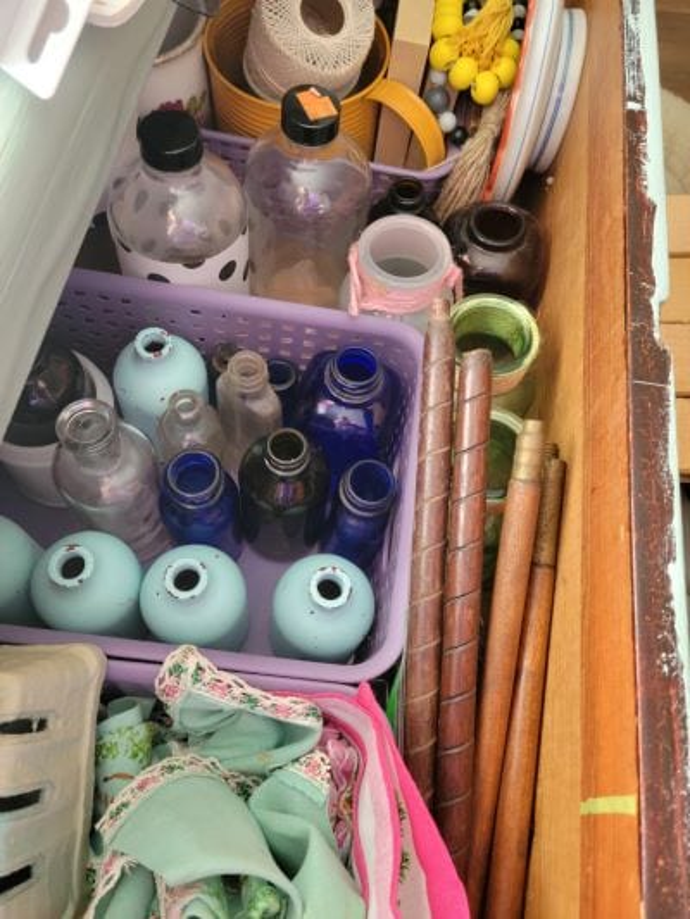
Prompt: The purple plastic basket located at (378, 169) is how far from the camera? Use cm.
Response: 93.3 centimetres

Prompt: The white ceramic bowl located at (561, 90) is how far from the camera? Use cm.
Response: 91.6 centimetres

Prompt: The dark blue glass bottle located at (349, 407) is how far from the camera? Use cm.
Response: 80.7 centimetres

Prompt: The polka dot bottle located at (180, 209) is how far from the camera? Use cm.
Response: 81.6 centimetres

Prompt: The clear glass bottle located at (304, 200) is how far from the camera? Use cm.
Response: 90.1 centimetres

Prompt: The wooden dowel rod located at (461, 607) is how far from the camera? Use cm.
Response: 78.0 centimetres

